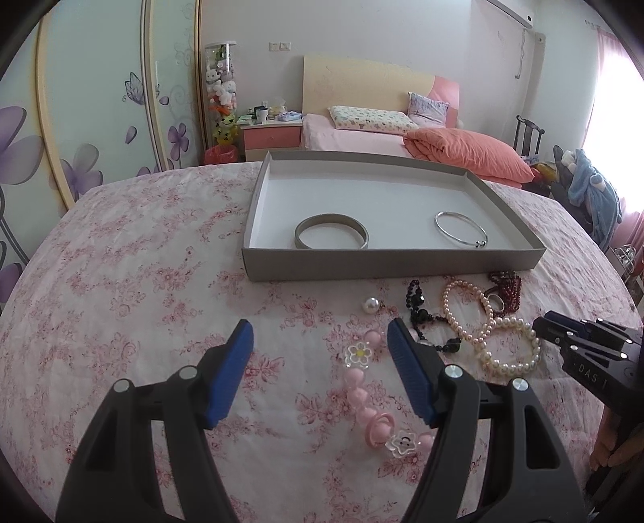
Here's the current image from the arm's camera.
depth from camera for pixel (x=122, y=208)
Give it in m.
0.269 m.
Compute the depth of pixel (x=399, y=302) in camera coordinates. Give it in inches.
7.4 in.
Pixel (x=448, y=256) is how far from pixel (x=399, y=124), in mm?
1763 mm.
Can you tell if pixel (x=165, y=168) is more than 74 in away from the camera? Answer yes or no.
No.
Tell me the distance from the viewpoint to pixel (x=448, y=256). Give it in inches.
7.4 in.
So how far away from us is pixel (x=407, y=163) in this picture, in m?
0.339 m.
